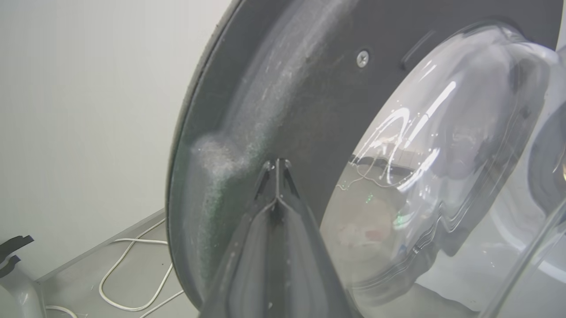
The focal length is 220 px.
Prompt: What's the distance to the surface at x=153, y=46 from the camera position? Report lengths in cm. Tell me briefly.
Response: The distance between the lens and the surface at x=153, y=46 is 60.3 cm.

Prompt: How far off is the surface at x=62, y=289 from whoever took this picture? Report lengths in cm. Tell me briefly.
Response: The surface at x=62, y=289 appears at a camera distance of 64.9 cm.

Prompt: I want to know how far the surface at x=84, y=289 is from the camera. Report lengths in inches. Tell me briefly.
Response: The z-distance from the camera to the surface at x=84, y=289 is 26.1 in.

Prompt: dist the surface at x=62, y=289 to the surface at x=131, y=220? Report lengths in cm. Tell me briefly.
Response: Straight-line distance, the surface at x=62, y=289 to the surface at x=131, y=220: 27.5 cm.

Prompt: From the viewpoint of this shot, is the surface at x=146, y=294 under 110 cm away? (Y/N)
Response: Y

